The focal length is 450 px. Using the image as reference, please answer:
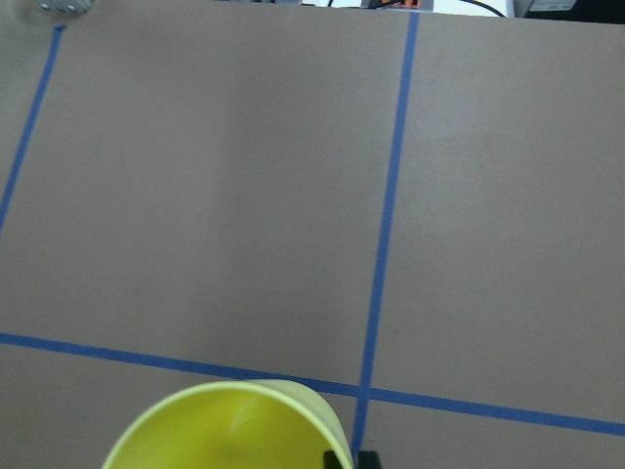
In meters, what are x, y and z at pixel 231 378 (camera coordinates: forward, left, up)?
(0.422, 0.076, -0.137)

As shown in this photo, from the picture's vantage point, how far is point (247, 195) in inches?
18.37

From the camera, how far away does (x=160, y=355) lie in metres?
0.434

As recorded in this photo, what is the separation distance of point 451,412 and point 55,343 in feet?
1.262

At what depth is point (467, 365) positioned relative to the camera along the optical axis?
1.333 feet

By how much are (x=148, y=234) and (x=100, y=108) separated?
0.540 ft

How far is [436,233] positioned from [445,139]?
0.100 meters

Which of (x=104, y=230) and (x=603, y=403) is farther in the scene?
(x=104, y=230)

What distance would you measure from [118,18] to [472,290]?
1.647ft

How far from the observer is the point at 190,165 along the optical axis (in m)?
0.481

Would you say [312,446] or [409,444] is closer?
[312,446]

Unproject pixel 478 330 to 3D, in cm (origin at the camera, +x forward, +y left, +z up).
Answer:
(41.3, -15.2, -9.0)

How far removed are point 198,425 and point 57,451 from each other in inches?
12.88

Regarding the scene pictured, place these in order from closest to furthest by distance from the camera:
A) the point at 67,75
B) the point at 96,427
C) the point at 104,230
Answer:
the point at 96,427 → the point at 104,230 → the point at 67,75

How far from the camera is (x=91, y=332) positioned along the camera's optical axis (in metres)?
0.445

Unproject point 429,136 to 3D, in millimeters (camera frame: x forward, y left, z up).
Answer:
(464, -120, 99)

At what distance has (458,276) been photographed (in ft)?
1.400

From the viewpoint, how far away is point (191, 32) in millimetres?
522

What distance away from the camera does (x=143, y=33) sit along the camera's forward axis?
1.733 ft

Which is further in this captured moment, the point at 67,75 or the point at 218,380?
the point at 67,75

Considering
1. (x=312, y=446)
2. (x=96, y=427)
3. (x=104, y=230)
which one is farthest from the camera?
(x=104, y=230)

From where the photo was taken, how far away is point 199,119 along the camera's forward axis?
494 mm

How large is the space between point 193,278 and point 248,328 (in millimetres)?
75
